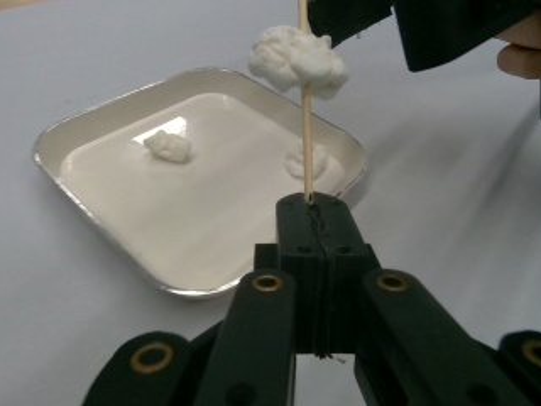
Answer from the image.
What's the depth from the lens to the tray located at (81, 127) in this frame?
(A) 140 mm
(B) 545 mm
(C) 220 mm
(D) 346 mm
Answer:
C
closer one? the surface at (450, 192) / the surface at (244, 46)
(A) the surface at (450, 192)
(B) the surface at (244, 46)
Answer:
A
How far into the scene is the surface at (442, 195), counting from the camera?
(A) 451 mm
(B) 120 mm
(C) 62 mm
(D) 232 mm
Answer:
D
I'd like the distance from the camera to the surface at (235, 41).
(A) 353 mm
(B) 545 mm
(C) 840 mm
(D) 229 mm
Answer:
A
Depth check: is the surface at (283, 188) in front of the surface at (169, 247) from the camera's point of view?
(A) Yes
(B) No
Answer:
B
